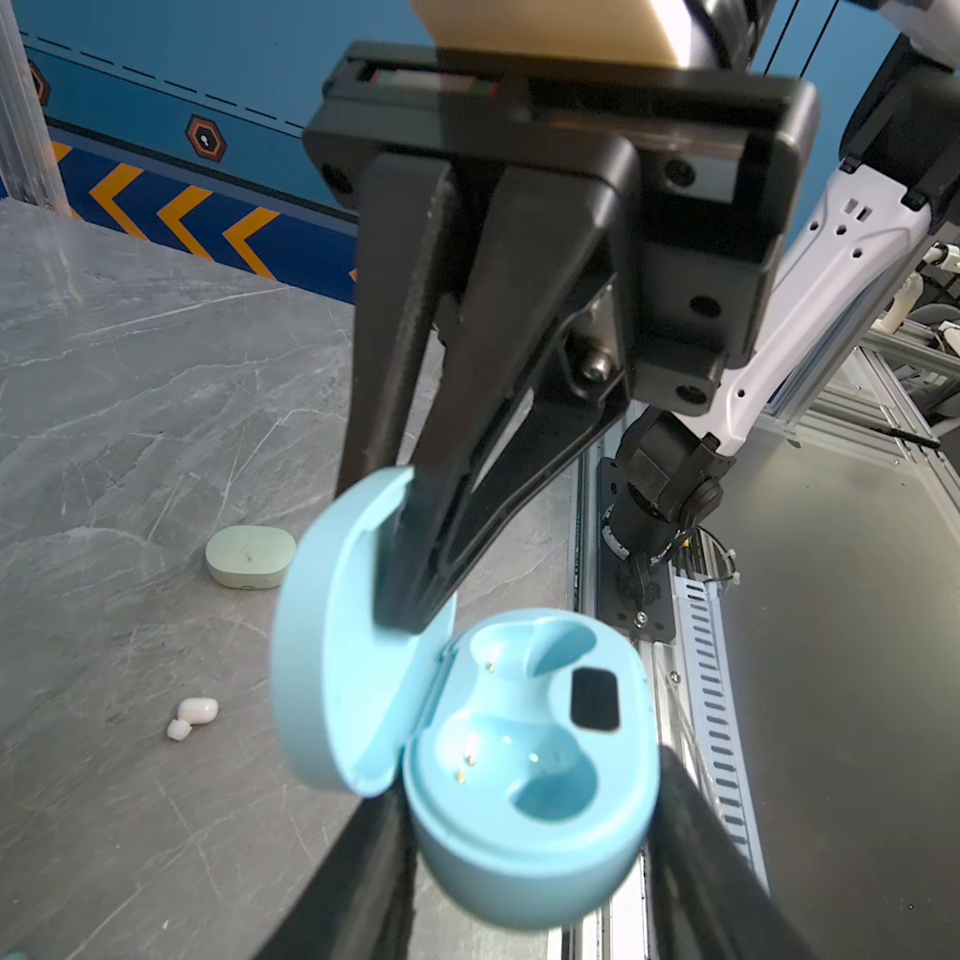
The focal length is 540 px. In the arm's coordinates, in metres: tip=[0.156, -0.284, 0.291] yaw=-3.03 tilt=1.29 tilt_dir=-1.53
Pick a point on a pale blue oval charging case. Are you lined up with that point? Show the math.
Pale blue oval charging case: at (532, 791)
Going straight down, the gripper lands at: (536, 775)
Offset right in the picture ≈ -0.004 m
Offset up in the picture ≈ -0.006 m
Picture right, in the arm's axes = (cos(yaw), sin(yaw)) = (cos(-3.03), sin(-3.03)) = (-0.994, -0.111)
Picture up, in the arm's axes = (-sin(yaw), cos(yaw)) = (0.111, -0.994)
Move = offset right × picture right + offset up × picture up = -0.004 × (-0.994, -0.111) + (-0.006) × (0.111, -0.994) = (0.003, 0.006) m
New position = tip + move = (0.156, -0.284) + (0.003, 0.006) = (0.159, -0.278) m
Distance to move = √(0.003² + 0.006²) = 0.007 m
Lined up (within 0.02 m)? 0.007 < 0.02, so yes
